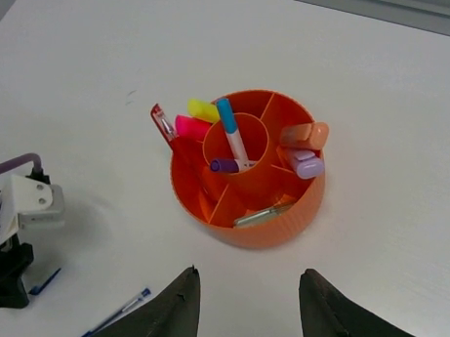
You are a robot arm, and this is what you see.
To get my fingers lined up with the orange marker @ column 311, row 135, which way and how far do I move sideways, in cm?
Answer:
5.0 cm right, more or less.
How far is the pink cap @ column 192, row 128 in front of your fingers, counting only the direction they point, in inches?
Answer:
The pink cap @ column 192, row 128: 9.2 in.
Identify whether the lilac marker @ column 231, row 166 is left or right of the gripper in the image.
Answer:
Left, no doubt.
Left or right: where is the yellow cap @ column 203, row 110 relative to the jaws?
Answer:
left
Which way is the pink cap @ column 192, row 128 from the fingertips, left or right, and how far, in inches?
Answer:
2.3 in left, more or less.
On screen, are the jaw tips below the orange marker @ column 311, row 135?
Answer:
Yes.
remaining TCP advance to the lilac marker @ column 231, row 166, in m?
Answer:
0.178 m more.
